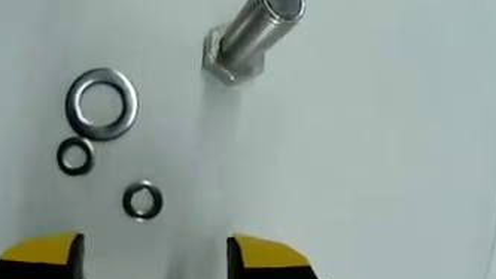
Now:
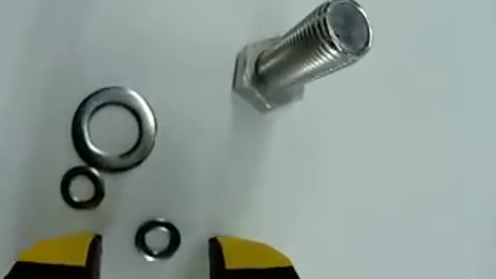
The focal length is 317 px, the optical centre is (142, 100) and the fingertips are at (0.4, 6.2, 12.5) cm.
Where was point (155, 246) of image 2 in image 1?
[140, 208]
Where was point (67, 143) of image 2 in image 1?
[61, 117]
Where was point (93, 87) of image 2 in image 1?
[83, 69]
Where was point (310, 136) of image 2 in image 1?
[276, 105]
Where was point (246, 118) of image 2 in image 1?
[215, 90]
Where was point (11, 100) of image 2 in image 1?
[13, 84]
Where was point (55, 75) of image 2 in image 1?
[51, 61]
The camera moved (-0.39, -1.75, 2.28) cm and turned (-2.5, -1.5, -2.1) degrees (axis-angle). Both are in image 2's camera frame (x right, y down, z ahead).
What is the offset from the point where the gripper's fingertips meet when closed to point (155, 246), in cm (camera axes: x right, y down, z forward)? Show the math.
In image 1: (140, 208)
Lens distortion: too large to triangulate
Depth by eye: about 12.5 cm
Right of the camera: about 0.6 cm
Down from the camera: about 6.2 cm
From the fingertips = (right, down, depth) - fingertips = (0.6, 6.2, 12.5) - (0.4, 6.2, 12.5) = (0.2, 0.0, 0.0) cm
Is that point where the fingertips would close? yes
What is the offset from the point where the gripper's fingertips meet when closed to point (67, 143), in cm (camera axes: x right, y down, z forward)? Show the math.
In image 1: (61, 117)
Lens distortion: small
Corrected for the turn = (61, 117) rotated by (2.5, 1.5, 2.1) degrees = (70, 100)
Parallax in y = 100 - 143 = -43 px
Pixels from centre = 100 - 100 = 0 px
Depth = (focal length * move down - pixels from centre * move ahead) / parallax = (317 * (-1.75) - 0 * 2.28) / (-43) = (-554.75 - 0) / (-43) = -554.75 / (-43) = 12.9 cm
Right of the camera = (x - centre x) * depth / focal length = (67 - 142) * 12.9 / 317 = -3.1 cm
Down from the camera = (y - centre y) * depth / focal length = (143 - 100) * 12.9 / 317 = 1.7 cm
From the fingertips = (right, down, depth) - fingertips = (-3.1, 1.7, 12.9) - (0.4, 6.2, 12.5) = (-3.5, -4.5, 0.4) cm
Is that point where the fingertips would close? no
